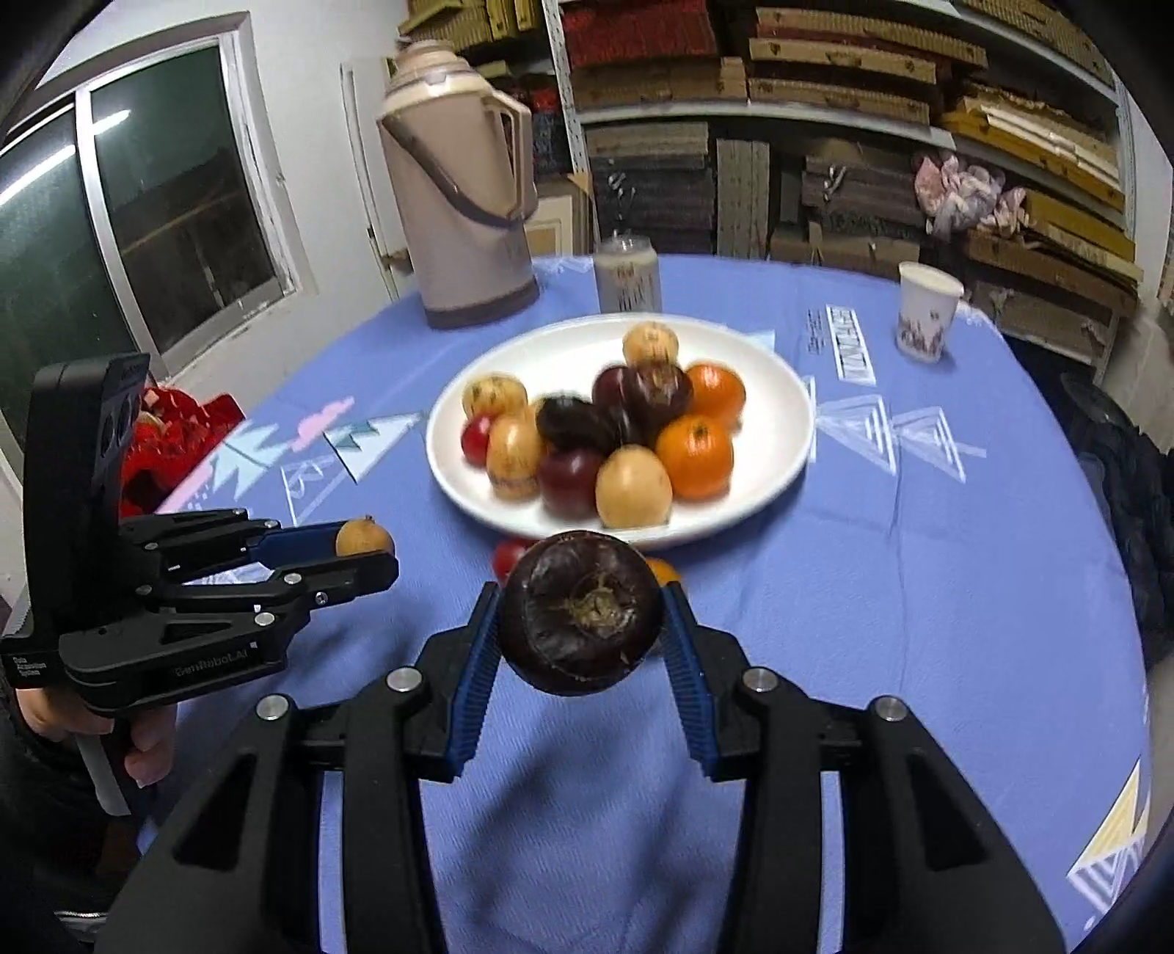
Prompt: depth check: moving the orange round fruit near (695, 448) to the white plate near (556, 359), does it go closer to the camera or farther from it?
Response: farther

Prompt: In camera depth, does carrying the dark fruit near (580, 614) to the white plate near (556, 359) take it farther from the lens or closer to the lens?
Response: farther

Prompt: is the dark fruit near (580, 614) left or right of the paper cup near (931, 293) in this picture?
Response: left

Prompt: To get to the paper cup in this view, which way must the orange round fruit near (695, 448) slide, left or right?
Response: right

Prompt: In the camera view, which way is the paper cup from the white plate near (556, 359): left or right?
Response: right

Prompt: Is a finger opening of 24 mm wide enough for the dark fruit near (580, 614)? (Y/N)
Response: N

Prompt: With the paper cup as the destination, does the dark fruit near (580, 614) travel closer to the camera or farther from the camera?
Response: farther

